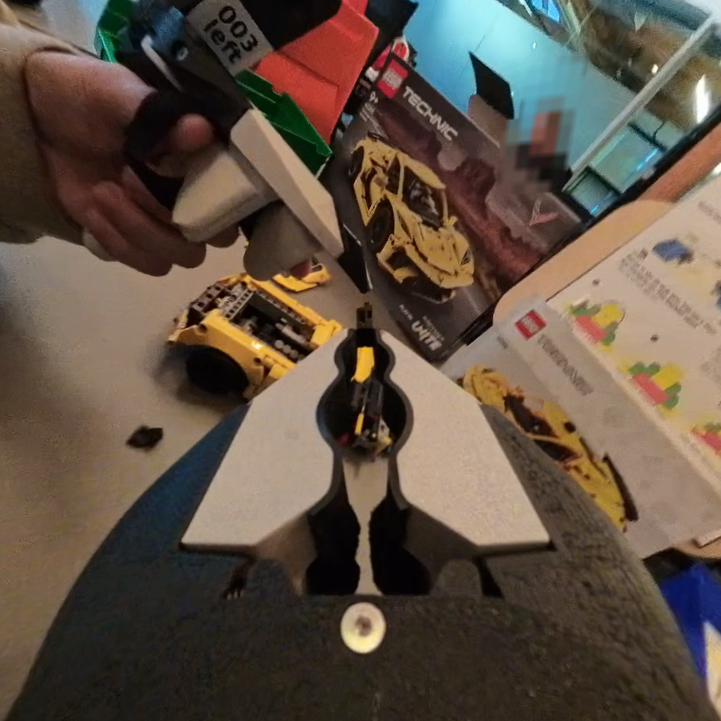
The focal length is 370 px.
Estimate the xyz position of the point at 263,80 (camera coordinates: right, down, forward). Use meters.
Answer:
(-0.171, -0.494, 0.683)

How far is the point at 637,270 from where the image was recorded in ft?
1.35

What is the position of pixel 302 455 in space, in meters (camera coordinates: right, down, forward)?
(-0.013, 0.021, 0.080)

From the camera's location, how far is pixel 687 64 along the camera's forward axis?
315.7 centimetres

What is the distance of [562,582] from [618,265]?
47.3 centimetres

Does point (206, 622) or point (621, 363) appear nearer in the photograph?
point (206, 622)

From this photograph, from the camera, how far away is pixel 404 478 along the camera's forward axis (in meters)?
0.07

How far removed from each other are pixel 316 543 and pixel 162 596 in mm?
26

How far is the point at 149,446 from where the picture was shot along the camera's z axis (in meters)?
0.26

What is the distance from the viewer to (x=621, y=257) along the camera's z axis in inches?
16.65

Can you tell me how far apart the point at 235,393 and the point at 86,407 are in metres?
0.10

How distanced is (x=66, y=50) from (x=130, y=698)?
267 mm

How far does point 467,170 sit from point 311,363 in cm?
49.9

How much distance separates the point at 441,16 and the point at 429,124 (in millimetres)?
5353

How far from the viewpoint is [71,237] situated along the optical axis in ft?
0.74

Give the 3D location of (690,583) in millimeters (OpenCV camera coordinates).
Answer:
(363, 247, 387)

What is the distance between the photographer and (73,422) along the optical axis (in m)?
0.24

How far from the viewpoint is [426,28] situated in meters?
4.50

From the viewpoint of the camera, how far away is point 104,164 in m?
0.20
